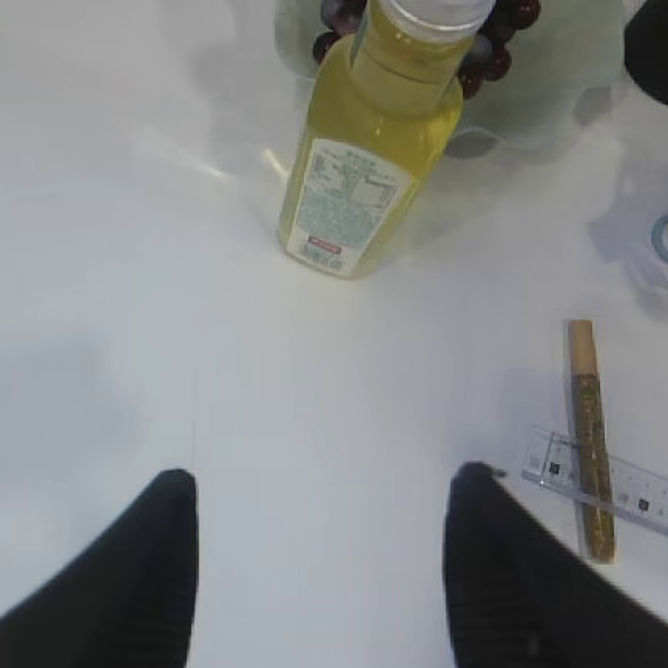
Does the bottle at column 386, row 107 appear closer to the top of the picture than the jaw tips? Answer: Yes.
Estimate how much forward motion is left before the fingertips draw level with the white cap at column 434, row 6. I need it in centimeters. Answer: 16.6cm.
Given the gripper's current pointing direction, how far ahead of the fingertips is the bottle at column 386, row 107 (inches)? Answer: 7.9in.
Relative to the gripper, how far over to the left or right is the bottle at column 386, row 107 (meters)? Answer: Right: 0.026m.
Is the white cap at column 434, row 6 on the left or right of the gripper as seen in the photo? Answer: Right.
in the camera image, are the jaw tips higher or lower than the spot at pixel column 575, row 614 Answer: Higher.
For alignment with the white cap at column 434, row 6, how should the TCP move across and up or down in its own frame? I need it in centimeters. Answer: Right: 3.7cm, then up: 7.9cm.
